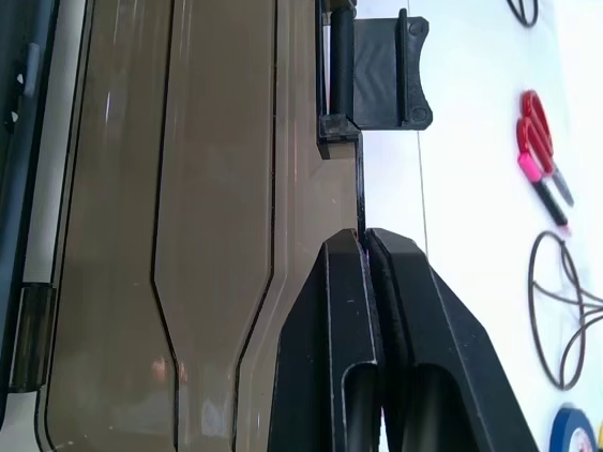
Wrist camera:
Input: The point at x=9, y=422 is how far from the camera? Reply in plain English.
Output: I'd say 0.118 m.
Input: depth of the point at x=89, y=146 relative to the point at x=383, y=74, how much more
Reply in plain English.
Output: The point at x=89, y=146 is farther by 0.033 m.
Input: Is the point at x=533, y=245 nearer to the point the photo was taken from than the point at x=335, y=49?
Output: No.
Input: Compute the norm of the vector from the point at x=191, y=39 to the point at x=51, y=421. Reply in plain English.
Output: Around 0.148 m, point to point.
Input: From the point at x=335, y=49, how far is the point at x=533, y=245? Reply in plain English.
Output: 0.383 m or so.
Input: Which is nearest the camera out of the point at x=191, y=39 and the point at x=51, y=421? Reply in plain English.
Output: That's the point at x=51, y=421.
